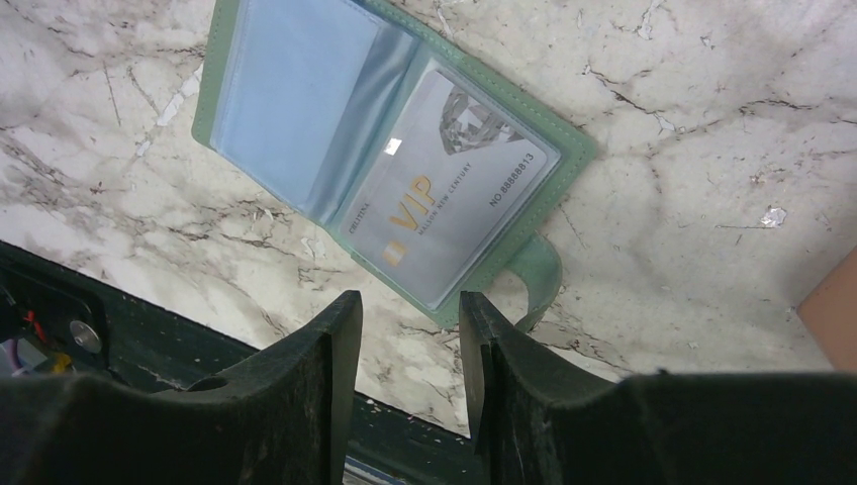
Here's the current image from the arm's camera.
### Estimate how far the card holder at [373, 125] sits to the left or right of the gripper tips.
Left 1.6 cm.

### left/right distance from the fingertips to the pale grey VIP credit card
Right 2.0 cm.

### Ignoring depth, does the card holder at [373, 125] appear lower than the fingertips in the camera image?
No.

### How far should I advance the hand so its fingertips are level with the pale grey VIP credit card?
Approximately 5.6 cm.

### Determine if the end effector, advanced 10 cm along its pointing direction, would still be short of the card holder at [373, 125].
No.

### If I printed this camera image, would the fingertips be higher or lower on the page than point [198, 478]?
Higher.

